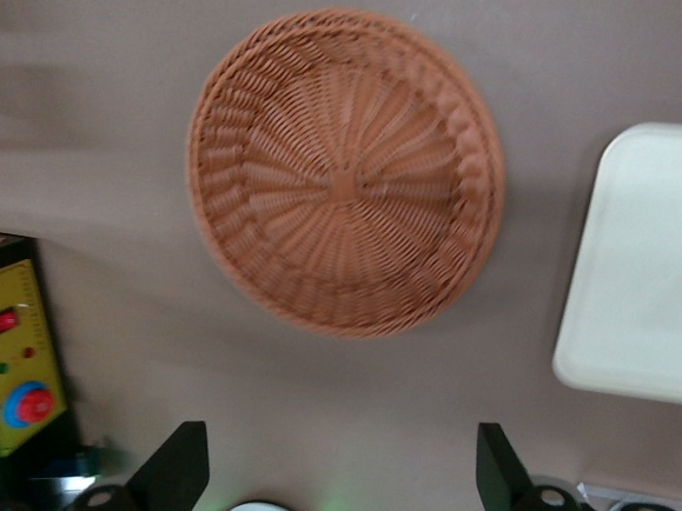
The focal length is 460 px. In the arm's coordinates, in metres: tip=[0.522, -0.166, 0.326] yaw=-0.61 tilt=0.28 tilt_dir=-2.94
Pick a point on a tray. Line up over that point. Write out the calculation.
Tray: pixel (660, 263)
Where the gripper would land: (426, 223)
Offset right in the picture ≈ 0.221 m
Offset up in the picture ≈ -0.033 m
Picture right, in the arm's axes = (cos(yaw), sin(yaw)) = (cos(-0.61), sin(-0.61)) = (0.820, -0.573)
Picture up, in the arm's axes = (-sin(yaw), cos(yaw)) = (0.573, 0.820)
Move = offset right × picture right + offset up × picture up = 0.221 × (0.820, -0.573) + (-0.033) × (0.573, 0.820) = (0.162, -0.154) m
New position = tip + move = (0.522, -0.166) + (0.162, -0.154) = (0.684, -0.320) m
Distance to move = √(0.162² + (-0.154)²) = 0.224 m
Lined up already (within 0.02 m)? 0.224 ≥ 0.02, so no
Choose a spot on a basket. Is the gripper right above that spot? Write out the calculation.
Basket: pixel (342, 170)
Where the gripper would land: (426, 223)
Offset right in the picture ≈ -0.083 m
Offset up in the picture ≈ 0.049 m
Picture right, in the arm's axes = (cos(yaw), sin(yaw)) = (cos(-0.61), sin(-0.61)) = (0.820, -0.573)
Picture up, in the arm's axes = (-sin(yaw), cos(yaw)) = (0.573, 0.820)
Move = offset right × picture right + offset up × picture up = -0.083 × (0.820, -0.573) + 0.049 × (0.573, 0.820) = (-0.040, 0.088) m
New position = tip + move = (0.522, -0.166) + (-0.040, 0.088) = (0.482, -0.078) m
Distance to move = √((-0.040)² + 0.088²) = 0.097 m
Lined up (within 0.02 m)? 0.097 ≥ 0.02, so no
